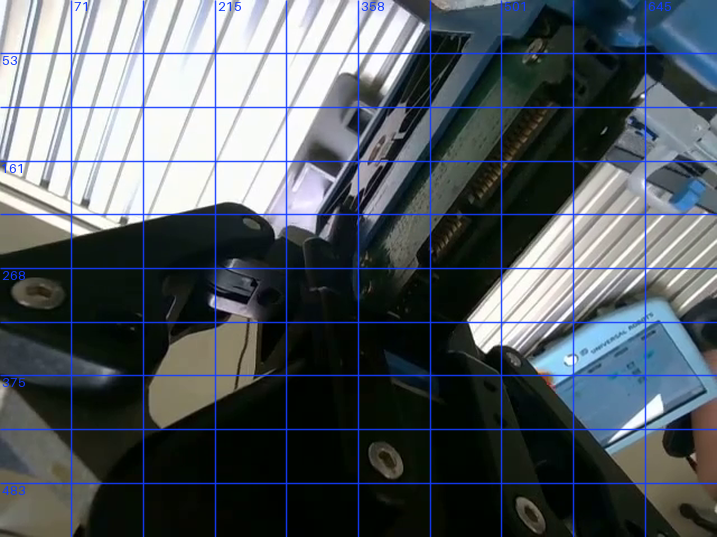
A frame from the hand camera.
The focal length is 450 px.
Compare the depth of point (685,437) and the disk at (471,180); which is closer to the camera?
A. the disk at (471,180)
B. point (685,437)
A
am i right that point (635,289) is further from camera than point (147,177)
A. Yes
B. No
A
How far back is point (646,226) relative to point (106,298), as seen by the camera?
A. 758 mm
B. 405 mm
B
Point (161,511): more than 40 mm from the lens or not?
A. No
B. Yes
B
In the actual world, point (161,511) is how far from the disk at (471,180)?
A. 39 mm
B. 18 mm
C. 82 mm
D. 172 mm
C
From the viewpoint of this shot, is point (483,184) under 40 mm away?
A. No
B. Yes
A
